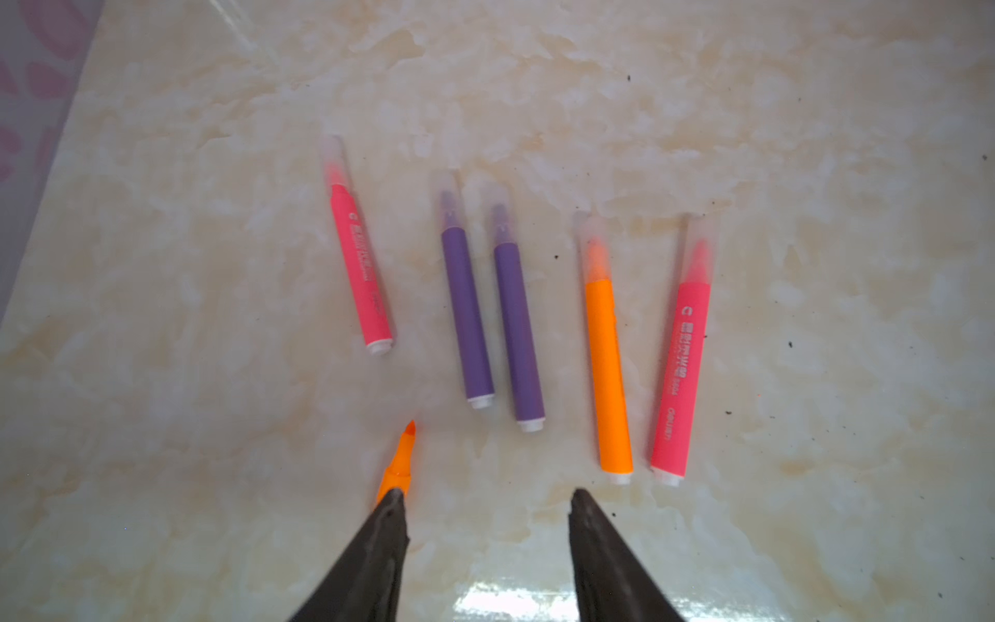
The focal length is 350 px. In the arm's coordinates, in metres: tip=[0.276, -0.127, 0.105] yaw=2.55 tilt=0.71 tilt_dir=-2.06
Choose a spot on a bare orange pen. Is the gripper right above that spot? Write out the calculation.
Bare orange pen: pixel (400, 462)
Where the gripper would land: (497, 456)
Offset right in the picture ≈ -0.052 m
Offset up in the picture ≈ -0.001 m
Picture right, in the arm's axes = (cos(yaw), sin(yaw)) = (cos(2.55), sin(2.55)) = (-0.830, 0.558)
Picture up, in the arm's axes = (-sin(yaw), cos(yaw)) = (-0.558, -0.830)
Move = offset right · picture right + offset up · picture up = -0.052 · (-0.830, 0.558) + (-0.001) · (-0.558, -0.830) = (0.044, -0.028) m
Target = tip + move = (0.276, -0.127) + (0.044, -0.028) = (0.320, -0.155) m
Distance to move = √(0.044² + (-0.028)²) = 0.052 m
Lined up (within 0.02 m)? 0.052 ≥ 0.02, so no
